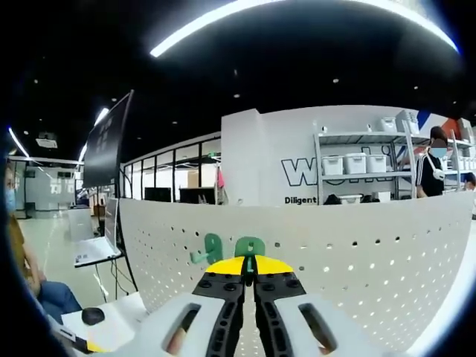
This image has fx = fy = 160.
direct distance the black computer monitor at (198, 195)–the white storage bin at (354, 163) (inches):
112.4
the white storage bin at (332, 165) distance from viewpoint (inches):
70.1
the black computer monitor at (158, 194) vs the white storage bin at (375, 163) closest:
white storage bin
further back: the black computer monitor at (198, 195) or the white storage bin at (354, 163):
black computer monitor
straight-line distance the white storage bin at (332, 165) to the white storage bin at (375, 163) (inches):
26.0
